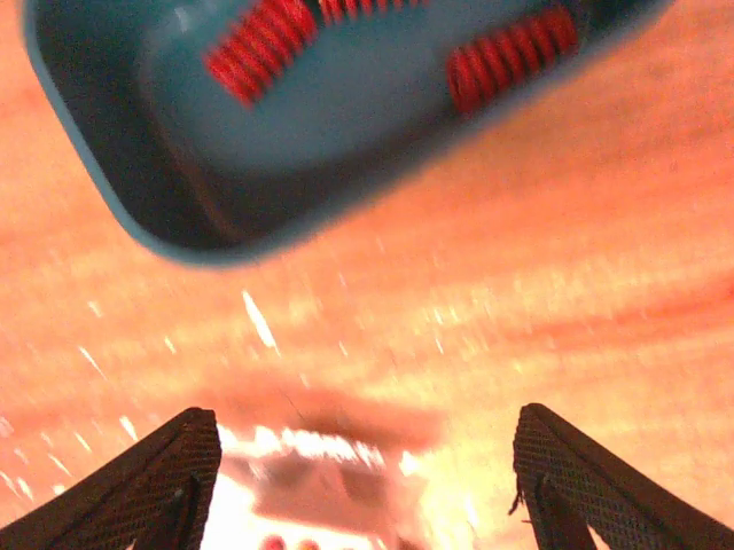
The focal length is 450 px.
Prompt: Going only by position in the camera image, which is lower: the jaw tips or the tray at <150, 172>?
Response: The jaw tips.

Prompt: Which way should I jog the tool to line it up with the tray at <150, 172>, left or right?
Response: Left.

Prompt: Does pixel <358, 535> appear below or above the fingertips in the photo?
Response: Below.

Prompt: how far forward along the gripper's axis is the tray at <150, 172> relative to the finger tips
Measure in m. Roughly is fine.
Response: 0.13 m.

